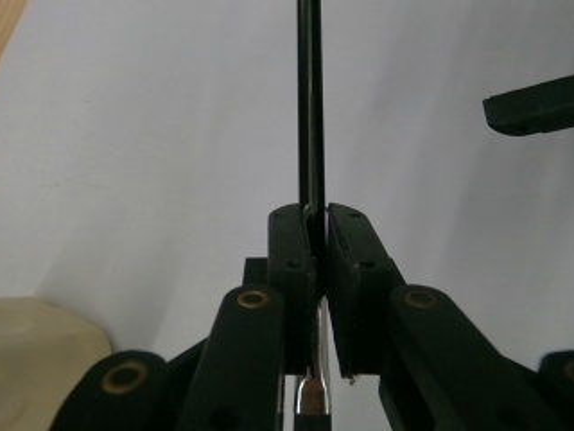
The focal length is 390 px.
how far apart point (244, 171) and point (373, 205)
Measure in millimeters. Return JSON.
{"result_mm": 83}
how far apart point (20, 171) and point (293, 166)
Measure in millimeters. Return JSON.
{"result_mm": 202}
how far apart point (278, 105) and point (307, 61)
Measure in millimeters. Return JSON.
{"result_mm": 163}
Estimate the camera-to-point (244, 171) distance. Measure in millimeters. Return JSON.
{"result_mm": 250}
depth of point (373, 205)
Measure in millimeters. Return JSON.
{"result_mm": 233}
